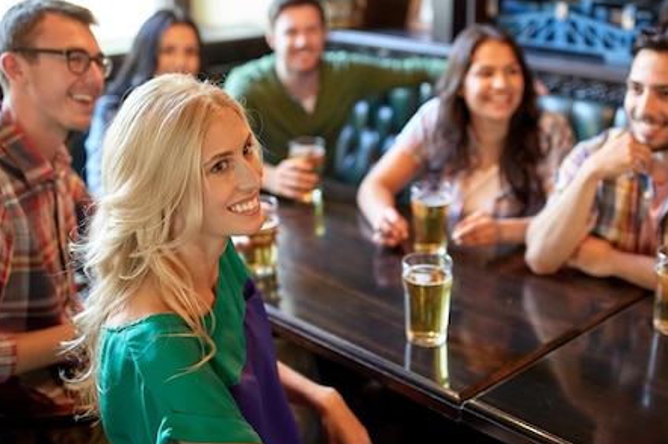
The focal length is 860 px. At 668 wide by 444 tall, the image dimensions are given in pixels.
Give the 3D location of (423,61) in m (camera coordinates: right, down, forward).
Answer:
(0.33, -0.60, 3.17)

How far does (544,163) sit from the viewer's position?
2.41 m

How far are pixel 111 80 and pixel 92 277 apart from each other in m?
1.81

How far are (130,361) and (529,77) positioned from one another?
159cm

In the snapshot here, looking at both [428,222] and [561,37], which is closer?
[428,222]

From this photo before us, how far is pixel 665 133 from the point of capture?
1907mm

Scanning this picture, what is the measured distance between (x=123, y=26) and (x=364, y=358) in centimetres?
268

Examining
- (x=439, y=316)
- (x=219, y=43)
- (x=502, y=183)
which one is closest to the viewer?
(x=439, y=316)

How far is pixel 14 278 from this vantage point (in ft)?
5.93

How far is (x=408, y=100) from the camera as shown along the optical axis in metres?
3.11

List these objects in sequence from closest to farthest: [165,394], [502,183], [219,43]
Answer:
[165,394], [502,183], [219,43]

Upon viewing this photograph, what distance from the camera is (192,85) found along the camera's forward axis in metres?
1.32

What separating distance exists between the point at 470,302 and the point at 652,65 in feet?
2.26

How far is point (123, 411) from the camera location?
1.27 m

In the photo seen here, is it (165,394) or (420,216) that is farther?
(420,216)

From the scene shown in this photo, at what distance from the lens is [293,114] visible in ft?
10.1

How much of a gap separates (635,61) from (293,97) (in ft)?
4.57

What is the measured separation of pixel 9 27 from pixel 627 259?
4.70 ft

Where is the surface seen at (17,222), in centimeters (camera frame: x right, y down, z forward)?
(-64, 0, 176)

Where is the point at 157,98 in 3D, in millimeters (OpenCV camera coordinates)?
(-260, -182, 1279)

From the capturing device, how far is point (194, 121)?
1.26m

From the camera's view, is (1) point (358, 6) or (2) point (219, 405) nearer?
(2) point (219, 405)

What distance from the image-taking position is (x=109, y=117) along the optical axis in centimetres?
274
